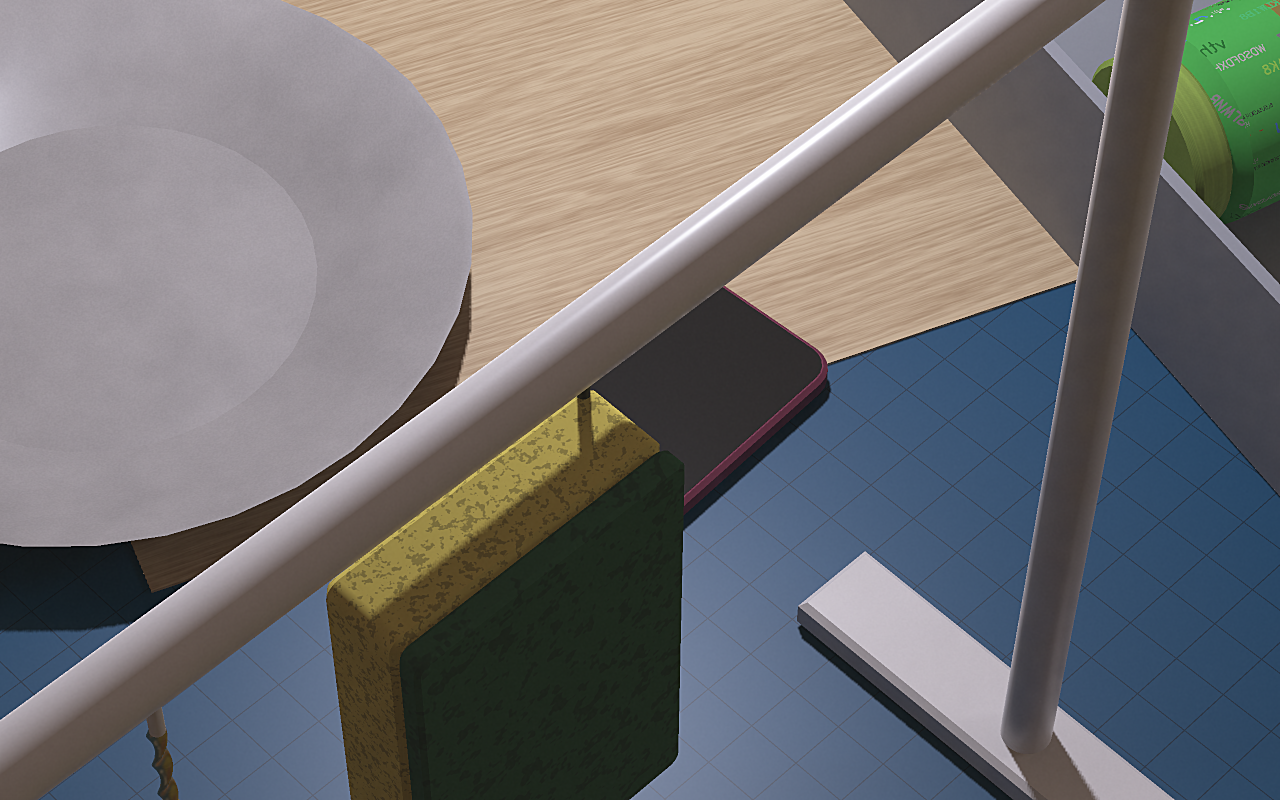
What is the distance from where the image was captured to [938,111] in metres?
0.692

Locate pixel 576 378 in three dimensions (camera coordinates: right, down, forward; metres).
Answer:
(-0.012, -0.004, 0.646)

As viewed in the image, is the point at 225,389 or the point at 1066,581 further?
the point at 225,389

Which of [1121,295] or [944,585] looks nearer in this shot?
[1121,295]

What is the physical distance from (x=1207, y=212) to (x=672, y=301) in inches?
16.56

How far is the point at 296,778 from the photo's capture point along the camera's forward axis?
99.8 cm

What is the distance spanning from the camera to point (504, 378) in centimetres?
64.0

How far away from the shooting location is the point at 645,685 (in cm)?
70.7

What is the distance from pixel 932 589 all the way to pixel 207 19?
0.333 meters

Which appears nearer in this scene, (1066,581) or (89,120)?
(1066,581)

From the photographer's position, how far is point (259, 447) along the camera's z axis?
3.472 ft

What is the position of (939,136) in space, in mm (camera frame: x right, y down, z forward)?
(104, -92, 1162)

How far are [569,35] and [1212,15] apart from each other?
231 millimetres

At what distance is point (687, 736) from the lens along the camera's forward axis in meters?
1.009

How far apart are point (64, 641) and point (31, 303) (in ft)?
0.439

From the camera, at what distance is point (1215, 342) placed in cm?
106.2

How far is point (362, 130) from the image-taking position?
1.139m
